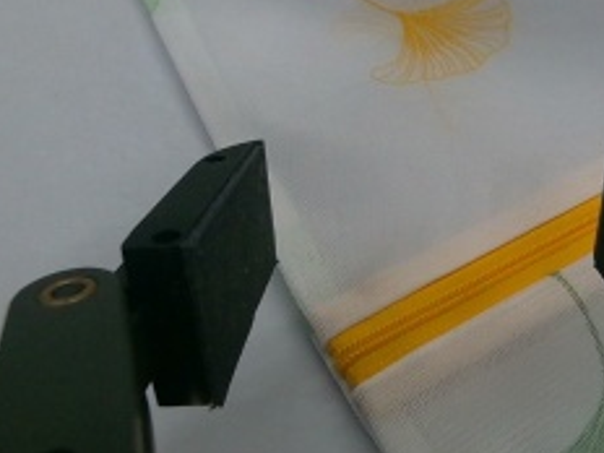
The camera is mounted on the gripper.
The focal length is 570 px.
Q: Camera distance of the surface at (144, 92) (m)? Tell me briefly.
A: The camera sees the surface at (144, 92) at a depth of 0.17 m.
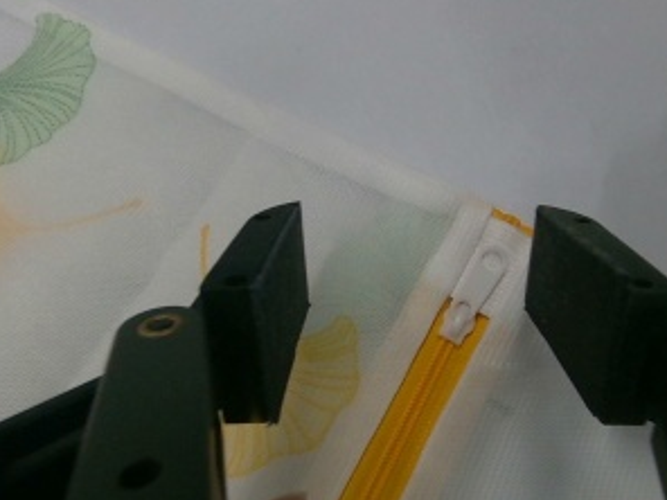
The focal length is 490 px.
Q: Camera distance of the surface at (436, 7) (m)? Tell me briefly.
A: The camera sees the surface at (436, 7) at a depth of 0.16 m.
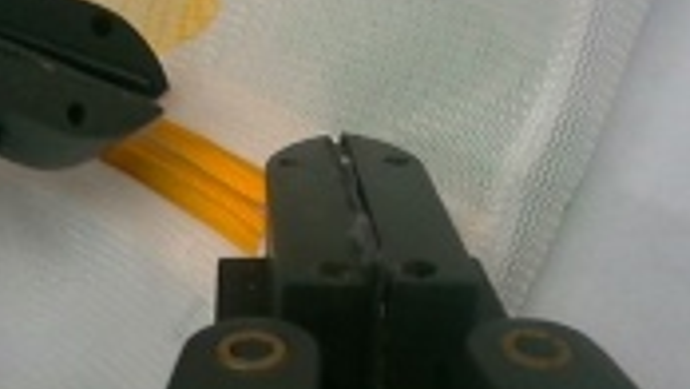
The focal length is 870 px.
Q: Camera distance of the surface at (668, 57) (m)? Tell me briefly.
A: The camera sees the surface at (668, 57) at a depth of 0.10 m.
